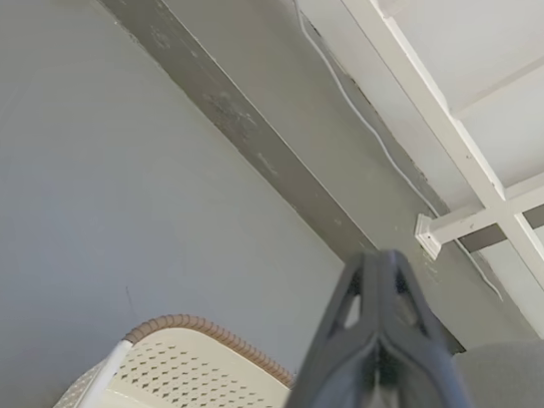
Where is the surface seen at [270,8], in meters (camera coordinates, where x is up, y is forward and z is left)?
(0.336, 0.870, 0.000)

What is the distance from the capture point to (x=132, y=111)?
2.188 feet

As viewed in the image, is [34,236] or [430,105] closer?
[34,236]

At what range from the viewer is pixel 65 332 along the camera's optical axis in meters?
0.494

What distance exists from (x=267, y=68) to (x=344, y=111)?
0.648 ft

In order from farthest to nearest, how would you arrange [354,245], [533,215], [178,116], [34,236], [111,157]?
1. [533,215]
2. [354,245]
3. [178,116]
4. [111,157]
5. [34,236]

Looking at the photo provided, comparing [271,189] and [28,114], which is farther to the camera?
[271,189]

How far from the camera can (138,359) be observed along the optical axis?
1.528 ft

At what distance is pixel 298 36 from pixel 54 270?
596mm

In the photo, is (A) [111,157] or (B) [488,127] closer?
(A) [111,157]

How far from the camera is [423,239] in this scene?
91.8 centimetres

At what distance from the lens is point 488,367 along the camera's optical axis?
675 mm

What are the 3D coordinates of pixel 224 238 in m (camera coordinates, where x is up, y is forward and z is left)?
(-0.048, 0.681, 0.063)

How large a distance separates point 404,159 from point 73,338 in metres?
0.750

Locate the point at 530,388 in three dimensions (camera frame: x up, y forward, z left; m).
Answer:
(-0.251, 0.598, -0.349)

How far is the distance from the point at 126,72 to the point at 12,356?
1.264 feet

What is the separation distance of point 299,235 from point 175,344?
1.247 ft

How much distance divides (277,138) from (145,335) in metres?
0.420

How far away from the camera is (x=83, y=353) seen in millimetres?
494

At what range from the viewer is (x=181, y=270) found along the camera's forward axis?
61.3 cm

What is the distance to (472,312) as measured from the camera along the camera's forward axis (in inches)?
37.95

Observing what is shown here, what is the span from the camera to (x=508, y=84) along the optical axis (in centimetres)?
70.2

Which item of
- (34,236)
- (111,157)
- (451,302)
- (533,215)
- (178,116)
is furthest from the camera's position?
(533,215)
